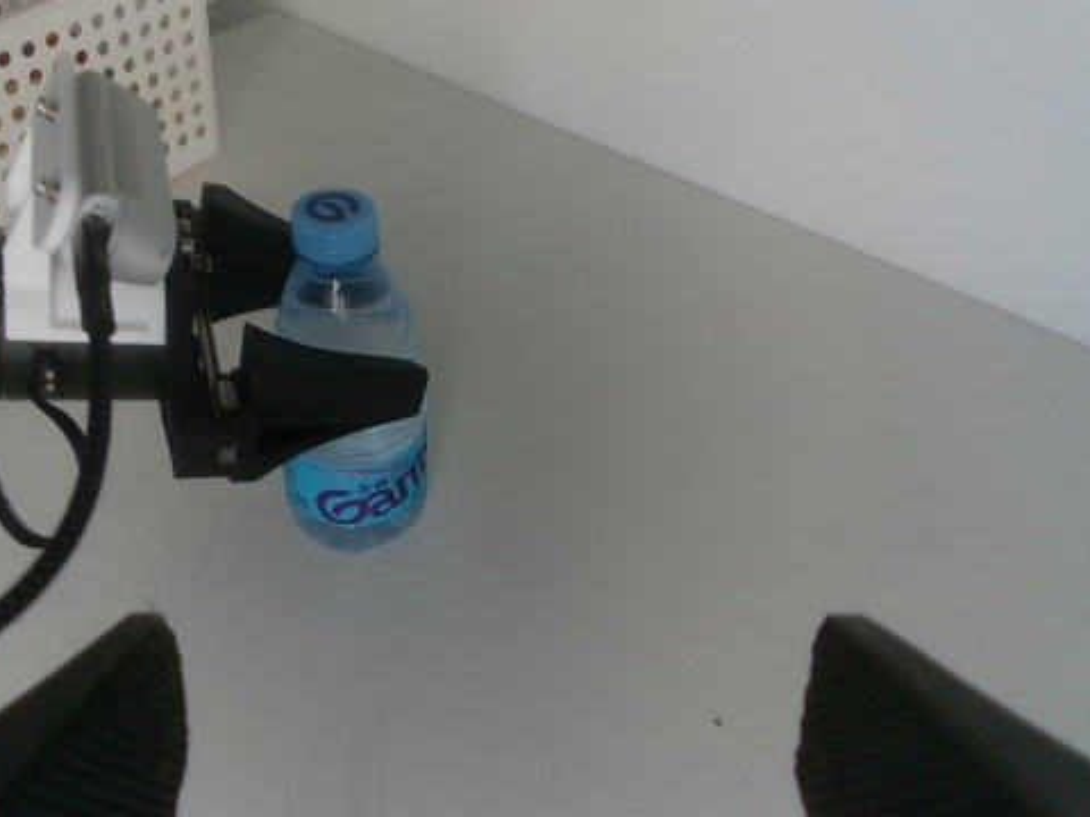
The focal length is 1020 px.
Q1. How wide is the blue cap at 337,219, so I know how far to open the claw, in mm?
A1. Probably around 30 millimetres.

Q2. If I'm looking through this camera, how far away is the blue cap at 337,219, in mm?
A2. The blue cap at 337,219 sits about 364 millimetres away.

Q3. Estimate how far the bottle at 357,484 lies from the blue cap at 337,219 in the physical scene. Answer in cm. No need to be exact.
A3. About 12 centimetres.

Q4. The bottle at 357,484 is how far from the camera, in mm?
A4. Roughly 427 millimetres.

